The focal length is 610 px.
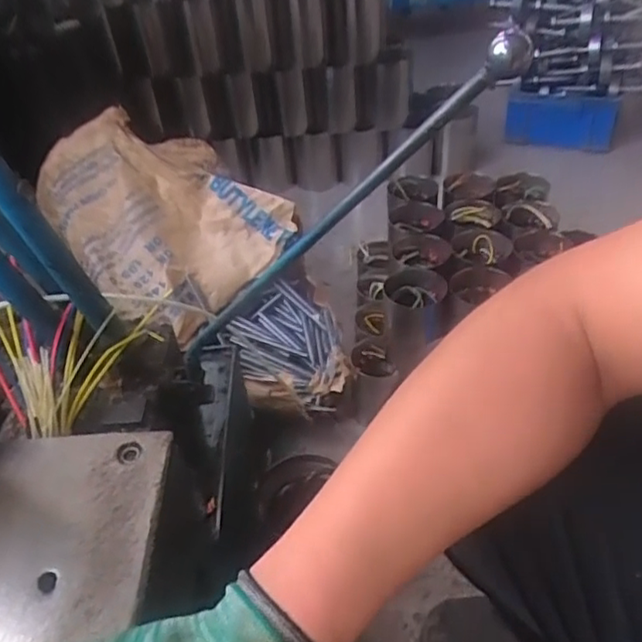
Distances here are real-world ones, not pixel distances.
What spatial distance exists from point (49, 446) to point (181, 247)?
0.604m

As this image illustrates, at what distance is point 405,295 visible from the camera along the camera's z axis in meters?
0.914

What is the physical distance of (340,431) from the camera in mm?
1028

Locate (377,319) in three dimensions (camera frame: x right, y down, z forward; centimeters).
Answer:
(9.7, -0.2, 106.3)

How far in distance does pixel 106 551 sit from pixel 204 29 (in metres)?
1.425

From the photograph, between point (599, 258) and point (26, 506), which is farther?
point (26, 506)

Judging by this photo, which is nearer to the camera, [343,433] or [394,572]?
[394,572]

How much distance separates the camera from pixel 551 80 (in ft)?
4.980

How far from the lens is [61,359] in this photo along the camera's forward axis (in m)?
0.620

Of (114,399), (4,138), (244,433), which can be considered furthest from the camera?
(4,138)

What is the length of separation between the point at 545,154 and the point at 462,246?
84.1 cm

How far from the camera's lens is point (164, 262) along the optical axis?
1.014 meters

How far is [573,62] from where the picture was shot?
4.846ft

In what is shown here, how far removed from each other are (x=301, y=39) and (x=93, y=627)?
1602mm

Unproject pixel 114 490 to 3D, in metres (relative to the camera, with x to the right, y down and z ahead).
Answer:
(-0.149, 0.122, 0.442)

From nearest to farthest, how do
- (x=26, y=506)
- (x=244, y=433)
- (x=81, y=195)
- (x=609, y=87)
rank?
(x=26, y=506)
(x=244, y=433)
(x=81, y=195)
(x=609, y=87)

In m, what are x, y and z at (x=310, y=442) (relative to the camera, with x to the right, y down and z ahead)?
(-0.017, 0.201, 1.020)

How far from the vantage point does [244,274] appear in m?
1.047

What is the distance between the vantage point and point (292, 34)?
1.601 metres

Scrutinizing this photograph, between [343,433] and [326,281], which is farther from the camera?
[326,281]

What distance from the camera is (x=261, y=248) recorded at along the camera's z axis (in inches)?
41.31

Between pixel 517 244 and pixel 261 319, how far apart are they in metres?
0.441

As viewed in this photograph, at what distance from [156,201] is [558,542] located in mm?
852
